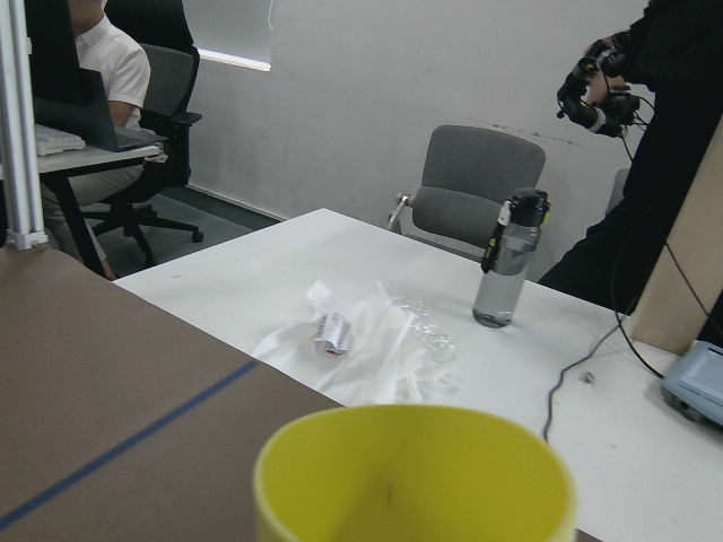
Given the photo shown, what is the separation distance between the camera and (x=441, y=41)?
2266 mm

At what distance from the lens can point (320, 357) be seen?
0.707 meters

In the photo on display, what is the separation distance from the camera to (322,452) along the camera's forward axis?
144 millimetres

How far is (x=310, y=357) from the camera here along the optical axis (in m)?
0.707

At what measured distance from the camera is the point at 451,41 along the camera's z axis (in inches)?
88.40

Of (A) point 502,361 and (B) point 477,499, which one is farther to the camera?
(A) point 502,361

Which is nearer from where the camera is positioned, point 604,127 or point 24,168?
point 24,168

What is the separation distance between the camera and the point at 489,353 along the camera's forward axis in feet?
2.723

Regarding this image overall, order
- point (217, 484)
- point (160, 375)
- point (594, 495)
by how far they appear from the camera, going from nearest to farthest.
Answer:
1. point (217, 484)
2. point (160, 375)
3. point (594, 495)

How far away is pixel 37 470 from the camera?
1.295 ft

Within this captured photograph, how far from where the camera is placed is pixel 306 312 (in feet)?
2.810

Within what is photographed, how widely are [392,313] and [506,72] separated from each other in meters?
1.778

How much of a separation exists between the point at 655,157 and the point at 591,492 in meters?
0.724

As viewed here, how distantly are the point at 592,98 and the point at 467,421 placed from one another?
1.127 meters

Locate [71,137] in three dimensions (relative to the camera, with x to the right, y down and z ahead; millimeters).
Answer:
(-787, -371, 1421)

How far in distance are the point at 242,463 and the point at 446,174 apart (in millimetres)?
1768

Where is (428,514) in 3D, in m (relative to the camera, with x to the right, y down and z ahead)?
(0.019, 0.070, 0.152)

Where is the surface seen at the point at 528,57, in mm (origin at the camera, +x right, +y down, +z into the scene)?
(671, -879, 2124)

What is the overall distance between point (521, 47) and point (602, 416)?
181.3 centimetres

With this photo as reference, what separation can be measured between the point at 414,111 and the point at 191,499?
2252 mm

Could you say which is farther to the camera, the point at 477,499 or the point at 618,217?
the point at 618,217

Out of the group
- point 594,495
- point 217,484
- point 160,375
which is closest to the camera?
point 217,484

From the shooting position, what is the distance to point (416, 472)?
0.152 meters
